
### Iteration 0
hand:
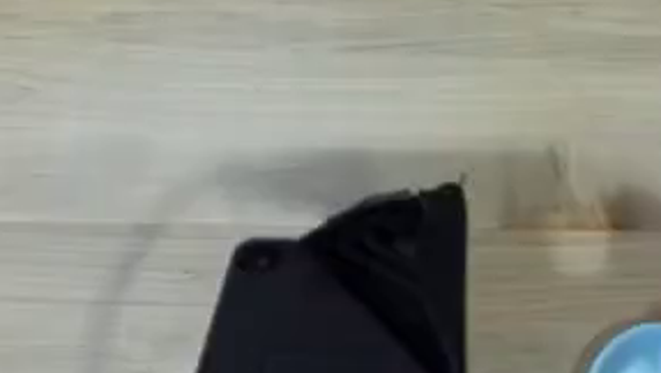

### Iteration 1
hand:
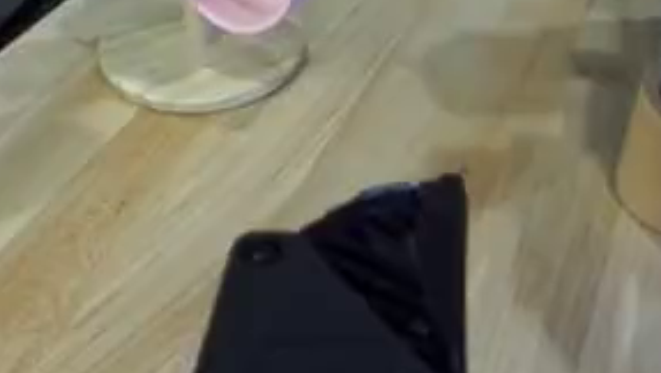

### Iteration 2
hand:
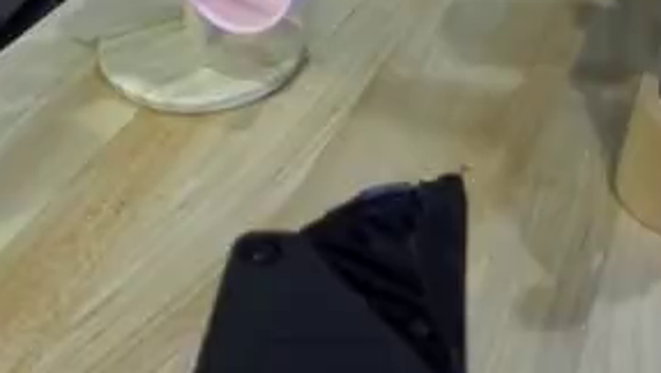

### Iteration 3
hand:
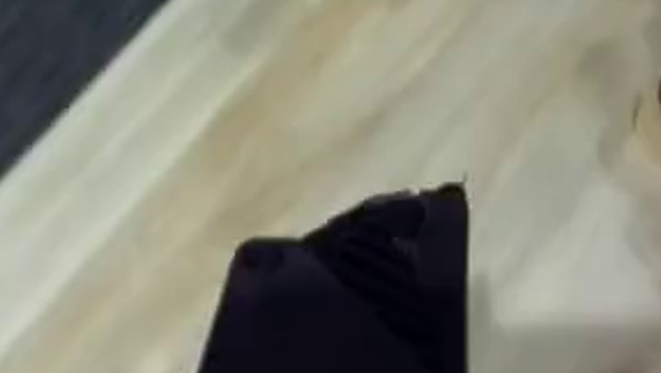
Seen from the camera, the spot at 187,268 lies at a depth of 365 millimeters.
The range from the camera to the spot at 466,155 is 397 millimeters.
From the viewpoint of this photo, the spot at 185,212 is 386 millimeters away.
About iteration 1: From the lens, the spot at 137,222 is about 368 millimeters away.
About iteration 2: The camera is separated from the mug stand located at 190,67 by 425 millimeters.
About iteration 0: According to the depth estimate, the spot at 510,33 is 440 millimeters from the camera.
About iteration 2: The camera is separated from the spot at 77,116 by 416 millimeters.
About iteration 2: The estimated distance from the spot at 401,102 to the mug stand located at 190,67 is 105 millimeters.
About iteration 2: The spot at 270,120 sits 410 millimeters from the camera.
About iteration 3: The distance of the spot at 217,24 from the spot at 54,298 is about 193 millimeters.
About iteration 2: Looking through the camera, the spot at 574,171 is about 379 millimeters away.
